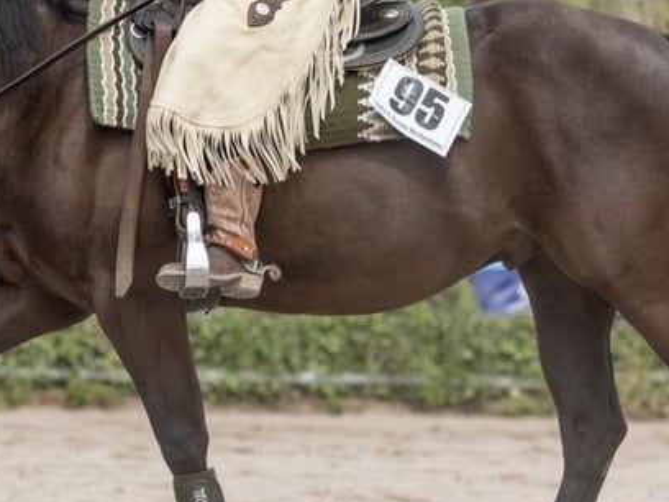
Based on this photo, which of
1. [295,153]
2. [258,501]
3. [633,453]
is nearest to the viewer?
[295,153]

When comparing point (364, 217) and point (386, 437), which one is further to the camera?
point (386, 437)

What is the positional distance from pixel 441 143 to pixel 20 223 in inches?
51.0

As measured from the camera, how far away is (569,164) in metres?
10.7

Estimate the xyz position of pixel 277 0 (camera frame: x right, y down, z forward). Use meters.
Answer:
(-0.17, -0.74, 10.37)

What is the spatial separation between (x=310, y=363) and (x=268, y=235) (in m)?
10.4

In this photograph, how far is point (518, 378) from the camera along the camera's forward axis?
2109cm

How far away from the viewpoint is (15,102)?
10.6 metres

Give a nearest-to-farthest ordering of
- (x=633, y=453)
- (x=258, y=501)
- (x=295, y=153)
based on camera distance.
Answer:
1. (x=295, y=153)
2. (x=258, y=501)
3. (x=633, y=453)

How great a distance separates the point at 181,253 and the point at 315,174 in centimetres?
56

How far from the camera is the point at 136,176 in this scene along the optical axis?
1018cm

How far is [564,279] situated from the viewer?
1154 cm

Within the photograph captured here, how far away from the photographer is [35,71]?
10.4 meters

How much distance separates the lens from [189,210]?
33.6ft

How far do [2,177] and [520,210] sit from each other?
160 centimetres

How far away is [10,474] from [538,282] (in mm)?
5889

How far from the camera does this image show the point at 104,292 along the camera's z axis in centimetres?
1040

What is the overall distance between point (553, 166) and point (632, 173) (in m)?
0.24

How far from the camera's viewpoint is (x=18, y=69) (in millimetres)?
10638

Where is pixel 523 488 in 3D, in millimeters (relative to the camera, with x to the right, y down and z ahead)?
(915, 1145, 16948)

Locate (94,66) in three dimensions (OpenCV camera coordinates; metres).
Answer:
(-0.71, -0.55, 10.43)

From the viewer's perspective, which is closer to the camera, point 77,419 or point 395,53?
point 395,53

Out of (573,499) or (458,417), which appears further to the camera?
(458,417)
